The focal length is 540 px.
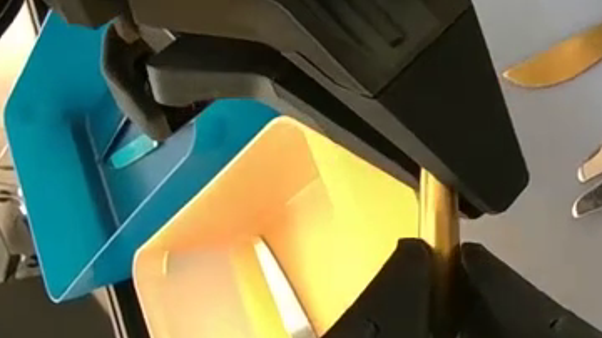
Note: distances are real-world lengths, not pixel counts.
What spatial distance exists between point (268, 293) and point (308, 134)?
0.158 meters

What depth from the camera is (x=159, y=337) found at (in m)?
0.352

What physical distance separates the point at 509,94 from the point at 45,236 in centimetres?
40.5

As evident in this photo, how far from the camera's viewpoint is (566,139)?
0.217m

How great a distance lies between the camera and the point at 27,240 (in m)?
3.114

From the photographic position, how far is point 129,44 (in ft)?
0.528

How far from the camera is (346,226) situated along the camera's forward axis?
23.6cm

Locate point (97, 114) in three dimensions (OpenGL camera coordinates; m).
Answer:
(-0.183, 0.050, -0.535)

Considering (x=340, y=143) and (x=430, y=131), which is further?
(x=340, y=143)

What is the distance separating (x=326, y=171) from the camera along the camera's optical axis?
0.794 ft

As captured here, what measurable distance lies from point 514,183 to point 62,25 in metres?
0.412

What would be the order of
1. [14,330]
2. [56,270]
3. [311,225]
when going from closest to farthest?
[311,225], [56,270], [14,330]

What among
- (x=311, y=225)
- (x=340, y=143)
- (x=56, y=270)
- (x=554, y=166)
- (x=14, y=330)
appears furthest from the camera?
(x=14, y=330)

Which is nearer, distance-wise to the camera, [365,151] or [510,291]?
[510,291]

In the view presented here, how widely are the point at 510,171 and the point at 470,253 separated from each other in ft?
0.074

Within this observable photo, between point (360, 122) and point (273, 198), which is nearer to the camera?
point (360, 122)

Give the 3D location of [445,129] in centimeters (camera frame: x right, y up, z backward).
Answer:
(2.8, 0.8, -10.1)

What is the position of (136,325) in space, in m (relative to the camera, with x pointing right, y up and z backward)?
(-0.139, -0.135, -0.497)

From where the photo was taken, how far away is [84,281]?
17.10 inches

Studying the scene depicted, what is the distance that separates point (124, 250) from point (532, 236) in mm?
285

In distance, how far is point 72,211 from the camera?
1.680 ft

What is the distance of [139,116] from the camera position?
16.9 centimetres

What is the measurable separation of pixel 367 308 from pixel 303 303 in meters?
0.279
